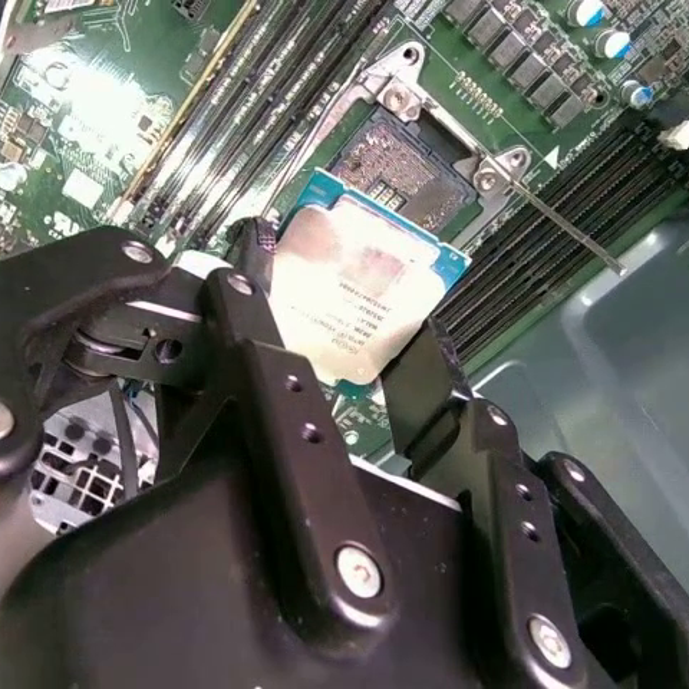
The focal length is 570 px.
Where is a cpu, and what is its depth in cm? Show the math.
Pixel: (368, 280)
Opposite edges: (276, 246), (415, 330)
Size in pixels = √((415 − 276)² + (330 − 246)²) = 162 px
Actual size ≈ 4.4 cm
Distance = focal length × actual size ÷ size in pixels = 570 × 4.4 ÷ 162 = 15.5 cm
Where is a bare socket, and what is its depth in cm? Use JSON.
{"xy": [412, 157], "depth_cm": 21.1}
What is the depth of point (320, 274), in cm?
14.4
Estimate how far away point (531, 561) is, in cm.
8.1
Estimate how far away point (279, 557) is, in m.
0.07
